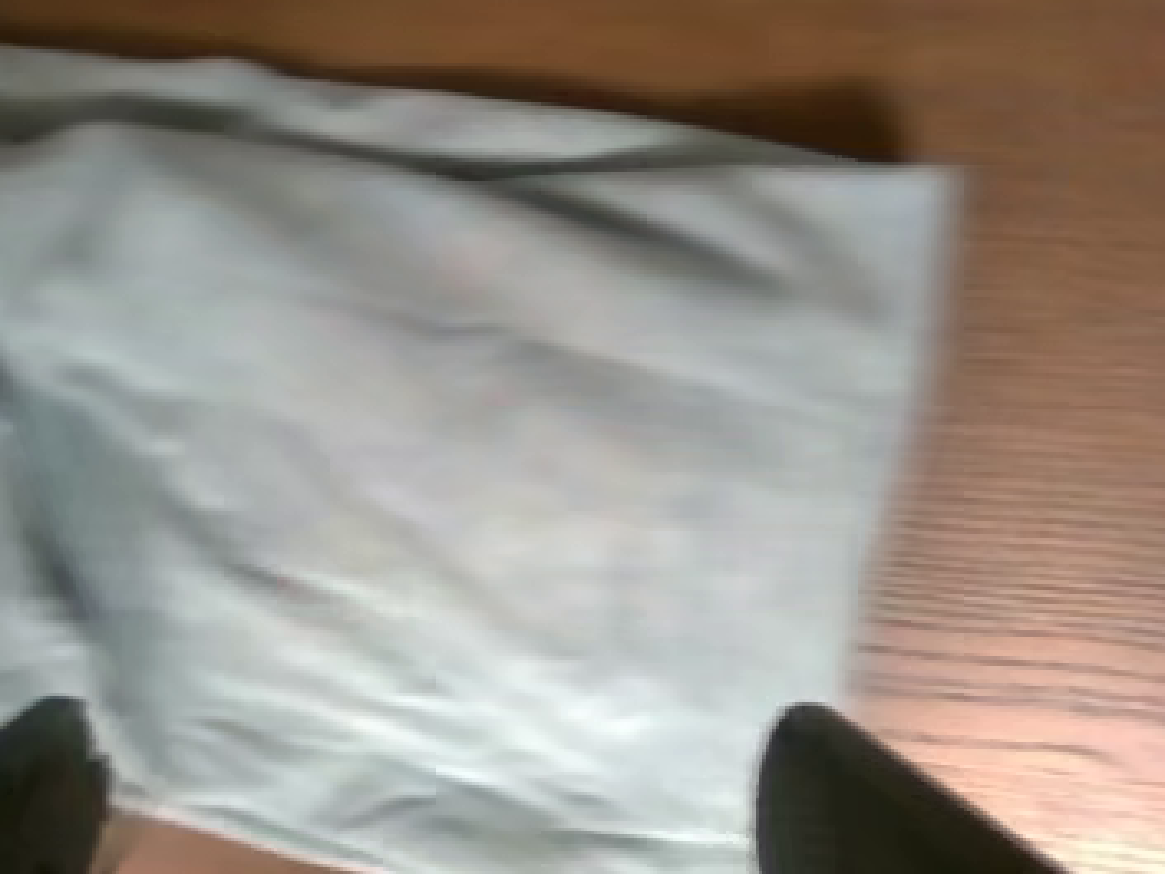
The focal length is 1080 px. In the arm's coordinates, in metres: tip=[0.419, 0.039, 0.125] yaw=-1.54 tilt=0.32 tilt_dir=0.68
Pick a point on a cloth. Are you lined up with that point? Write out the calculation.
Cloth: pixel (242, 400)
Going straight down, the gripper lands at: (556, 419)
Gap right in the image ≈ -0.070 m
Gap up in the image ≈ 0.001 m
Image right, in the arm's axes = (cos(yaw), sin(yaw)) = (cos(-1.54), sin(-1.54)) = (0.031, -1.000)
Image up, in the arm's axes = (-sin(yaw), cos(yaw)) = (1.000, 0.031)
Move = gap right × image right + gap up × image up = -0.070 × (0.031, -1.000) + 0.001 × (1.000, 0.031) = (-0.001, 0.070) m
Target = tip + move = (0.419, 0.039) + (-0.001, 0.070) = (0.418, 0.109) m
Distance to move = √((-0.001)² + 0.070²) = 0.070 m
Lined up (within 0.02 m)? 0.070 ≥ 0.02, so no
